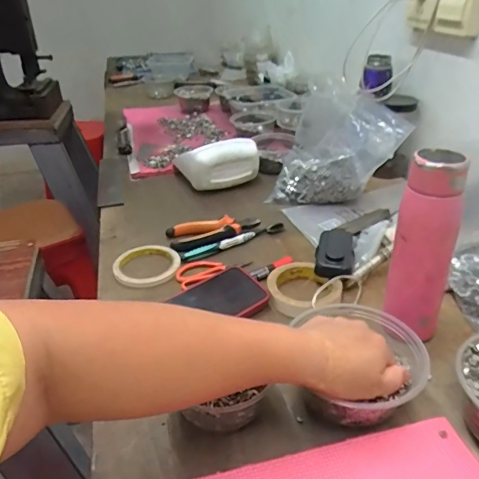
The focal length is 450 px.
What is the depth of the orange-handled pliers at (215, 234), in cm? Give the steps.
Opposite edges: (170, 246), (259, 220)
Real size parallel to the image plane ~ 15.5 cm
Apparent size = sqrt((259 - 170)**2 + (246 - 220)**2) = 93 px
Distance = focal length * real size / apparent size = 450 * 15.5 / 93 = 75.0 cm
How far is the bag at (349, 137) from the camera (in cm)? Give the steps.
Opposite edges: (345, 89), (298, 204)
Real size parallel to the image plane ~ 23.1 cm
Apparent size = sqrt((345 - 298)**2 + (204 - 89)**2) = 124 px
Distance = focal length * real size / apparent size = 450 * 23.1 / 124 = 83.8 cm
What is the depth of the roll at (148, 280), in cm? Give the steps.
Opposite edges: (112, 272), (181, 260)
Real size parallel to the image plane ~ 10.6 cm
Apparent size = sqrt((181 - 112)**2 + (272 - 260)**2) = 70 px
Distance = focal length * real size / apparent size = 450 * 10.6 / 70 = 68.1 cm
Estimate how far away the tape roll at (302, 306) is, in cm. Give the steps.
Opposite edges: (267, 286), (342, 286)
Real size parallel to the image plane ~ 10.2 cm
Apparent size = 342 - 267 = 75 px
Distance = focal length * real size / apparent size = 450 * 10.2 / 75 = 61.2 cm
